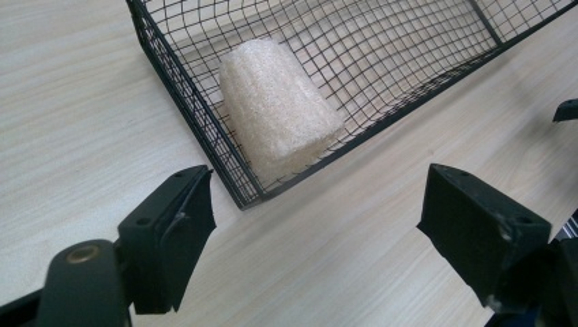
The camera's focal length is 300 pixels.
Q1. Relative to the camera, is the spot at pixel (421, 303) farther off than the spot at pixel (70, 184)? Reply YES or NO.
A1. YES.

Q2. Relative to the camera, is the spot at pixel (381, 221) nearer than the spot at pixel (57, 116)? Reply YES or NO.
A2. NO.

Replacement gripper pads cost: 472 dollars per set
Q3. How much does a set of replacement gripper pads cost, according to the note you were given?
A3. A set of replacement gripper pads costs 472 dollars.

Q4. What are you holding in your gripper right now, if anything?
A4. Nothing

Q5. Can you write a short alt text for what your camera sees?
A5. A pale, rough-textured block rests in the corner of a black basket on a light wood-grain surface.

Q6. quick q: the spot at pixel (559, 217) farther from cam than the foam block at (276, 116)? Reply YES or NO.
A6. YES.

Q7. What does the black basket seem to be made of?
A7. Metal wire mesh

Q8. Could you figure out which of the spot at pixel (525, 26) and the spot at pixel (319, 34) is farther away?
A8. The spot at pixel (525, 26).

